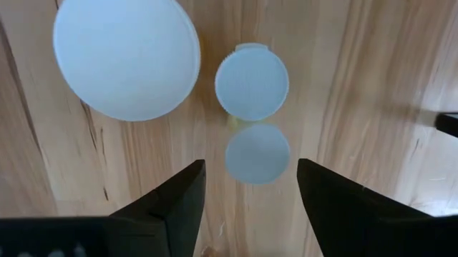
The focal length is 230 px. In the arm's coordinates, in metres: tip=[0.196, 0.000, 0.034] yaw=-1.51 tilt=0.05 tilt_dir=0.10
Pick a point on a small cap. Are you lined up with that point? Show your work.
Small cap: at (257, 153)
Spot straight below the gripper: (256, 168)
Error right in the picture ≈ -0.001 m
Error up in the picture ≈ 0.014 m
Picture right, in the arm's axes = (cos(yaw), sin(yaw)) = (cos(-1.51), sin(-1.51)) = (0.061, -0.998)
Picture up, in the arm's axes = (-sin(yaw), cos(yaw)) = (0.998, 0.061)
Move = error right × picture right + error up × picture up = -0.001 × (0.061, -0.998) + 0.014 × (0.998, 0.061) = (0.014, 0.002) m
Target = tip + move = (0.196, 0.000) + (0.014, 0.002) = (0.210, 0.002) m
Length of the move = √(0.014² + 0.002²) = 0.014 m
Lined up (within 0.02 m)? 0.014 < 0.02, so yes
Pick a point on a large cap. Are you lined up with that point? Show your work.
Large cap: at (127, 57)
Spot straight below the gripper: (256, 168)
Error right in the picture ≈ -0.044 m
Error up in the picture ≈ 0.050 m
Picture right, in the arm's axes = (cos(yaw), sin(yaw)) = (cos(-1.51), sin(-1.51)) = (0.061, -0.998)
Picture up, in the arm's axes = (-sin(yaw), cos(yaw)) = (0.998, 0.061)
Move = error right × picture right + error up × picture up = -0.044 × (0.061, -0.998) + 0.050 × (0.998, 0.061) = (0.047, 0.047) m
Target = tip + move = (0.196, 0.000) + (0.047, 0.047) = (0.243, 0.047) m
Length of the move = √(0.047² + 0.047²) = 0.066 m
Lined up (within 0.02 m)? 0.066 ≥ 0.02, so no
